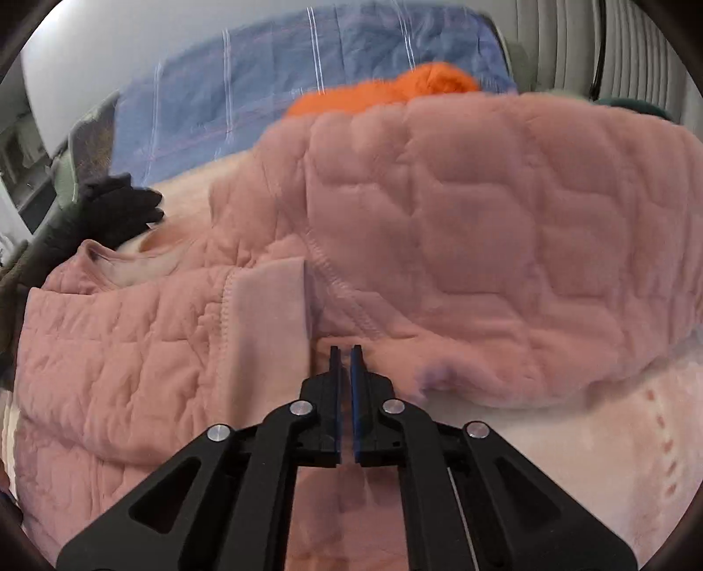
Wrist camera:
In this image, is the spot at (x=476, y=332) over 40mm away from the camera? Yes.
How much distance separates the camera from the spot at (x=512, y=372), in millimetres? About 93mm.
How far back from the lens is the spot at (x=166, y=321), in millimetres? About 128mm.
From this vantage point, how far off is the spot at (x=381, y=241), in millimetres? About 112mm.
What distance separates the spot at (x=433, y=223) from the camera, in millimetres? About 103mm.
What's the extra depth of the spot at (x=179, y=88) beyond the spot at (x=356, y=228), in millimetres? About 516mm.
distance from the spot at (x=179, y=88) to the spot at (x=381, y=241), in millimetres? About 1073mm.
